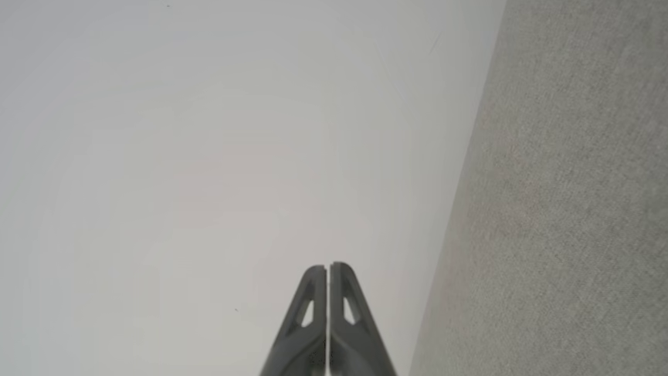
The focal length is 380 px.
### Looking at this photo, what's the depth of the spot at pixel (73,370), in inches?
Roughly 29 in.

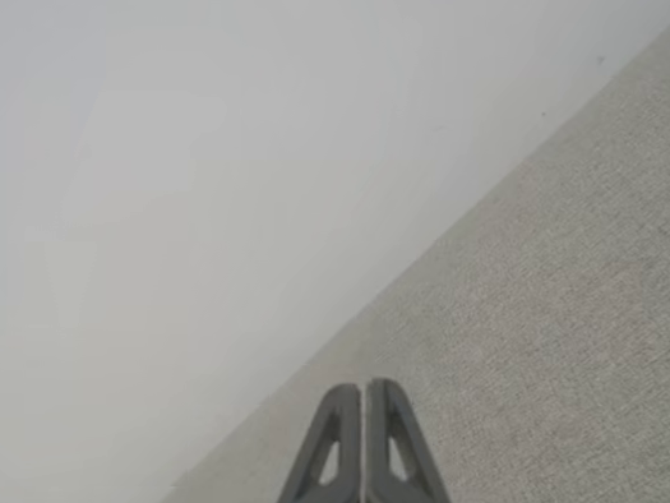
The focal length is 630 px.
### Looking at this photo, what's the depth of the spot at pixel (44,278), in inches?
Roughly 26 in.

